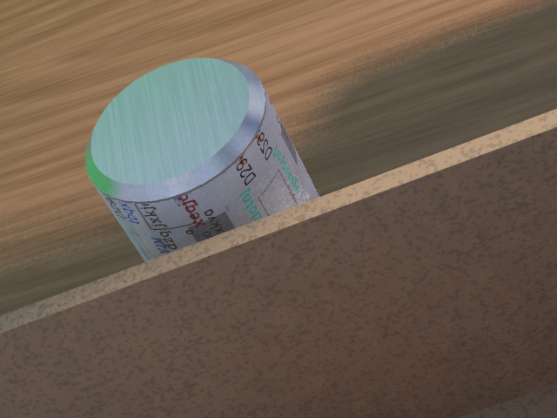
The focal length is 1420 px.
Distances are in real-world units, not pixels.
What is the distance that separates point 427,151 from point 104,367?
0.199m

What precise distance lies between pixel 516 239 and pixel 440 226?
0.026m

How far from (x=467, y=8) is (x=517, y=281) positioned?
0.226 meters

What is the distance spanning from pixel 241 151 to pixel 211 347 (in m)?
0.064

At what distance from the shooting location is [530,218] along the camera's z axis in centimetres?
43.6

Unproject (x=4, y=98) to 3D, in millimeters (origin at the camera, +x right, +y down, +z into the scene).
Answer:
(-142, -57, 736)

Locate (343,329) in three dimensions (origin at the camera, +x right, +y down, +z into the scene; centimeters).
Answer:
(2.1, 3.9, 46.0)

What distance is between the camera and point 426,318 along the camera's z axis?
46.2 cm

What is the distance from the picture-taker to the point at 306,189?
495 millimetres

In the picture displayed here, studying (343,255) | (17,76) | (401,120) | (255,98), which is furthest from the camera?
(17,76)

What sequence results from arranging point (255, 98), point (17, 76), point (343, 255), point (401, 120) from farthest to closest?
1. point (17, 76)
2. point (401, 120)
3. point (255, 98)
4. point (343, 255)

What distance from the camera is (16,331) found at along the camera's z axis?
1.443 ft

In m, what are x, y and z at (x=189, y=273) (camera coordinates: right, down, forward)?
(-0.027, 0.020, 0.433)

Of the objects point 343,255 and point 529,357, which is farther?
point 529,357

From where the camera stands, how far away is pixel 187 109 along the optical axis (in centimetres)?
47.6

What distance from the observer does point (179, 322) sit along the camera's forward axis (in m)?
0.447

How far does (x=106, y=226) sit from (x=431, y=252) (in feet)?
0.773

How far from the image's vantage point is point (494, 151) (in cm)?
41.5

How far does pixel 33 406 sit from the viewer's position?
0.465 meters

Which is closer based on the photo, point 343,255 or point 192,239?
point 343,255

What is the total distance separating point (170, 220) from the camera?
1.522 ft

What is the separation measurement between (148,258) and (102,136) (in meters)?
0.045
